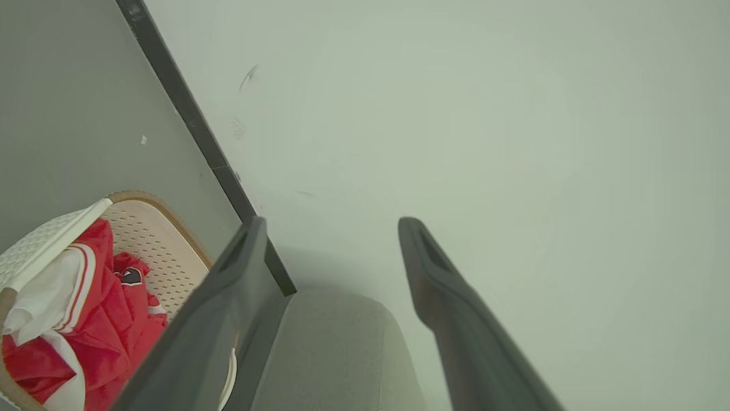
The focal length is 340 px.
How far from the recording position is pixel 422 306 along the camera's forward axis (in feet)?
0.29

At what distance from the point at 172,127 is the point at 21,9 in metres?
0.26

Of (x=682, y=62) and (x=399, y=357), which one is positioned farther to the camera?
(x=399, y=357)

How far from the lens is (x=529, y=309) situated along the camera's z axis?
2.611ft

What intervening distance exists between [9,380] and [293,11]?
0.51 meters

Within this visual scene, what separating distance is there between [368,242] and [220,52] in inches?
18.59

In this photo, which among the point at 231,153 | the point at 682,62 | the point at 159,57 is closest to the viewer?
the point at 682,62

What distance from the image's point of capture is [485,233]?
680mm

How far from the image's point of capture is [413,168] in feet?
2.00

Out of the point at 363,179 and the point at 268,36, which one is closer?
the point at 268,36

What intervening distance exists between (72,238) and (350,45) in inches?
16.60

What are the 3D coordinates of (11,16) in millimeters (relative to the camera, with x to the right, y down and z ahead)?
(-421, -224, 325)

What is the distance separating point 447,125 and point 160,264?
479mm

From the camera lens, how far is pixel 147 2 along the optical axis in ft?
1.55

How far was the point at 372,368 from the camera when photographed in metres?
0.58

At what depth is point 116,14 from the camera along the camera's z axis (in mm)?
466

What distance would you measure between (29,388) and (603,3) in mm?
746

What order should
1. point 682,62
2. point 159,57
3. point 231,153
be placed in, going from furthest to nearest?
point 231,153 > point 159,57 > point 682,62

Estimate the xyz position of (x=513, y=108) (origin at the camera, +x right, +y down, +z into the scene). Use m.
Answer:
(0.228, -0.149, 0.519)

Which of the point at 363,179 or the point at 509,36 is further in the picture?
the point at 363,179

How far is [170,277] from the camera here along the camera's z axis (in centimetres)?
45.4

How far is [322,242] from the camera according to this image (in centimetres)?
76.2

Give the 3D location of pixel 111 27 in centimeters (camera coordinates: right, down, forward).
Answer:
(-39.6, -27.9, 46.0)
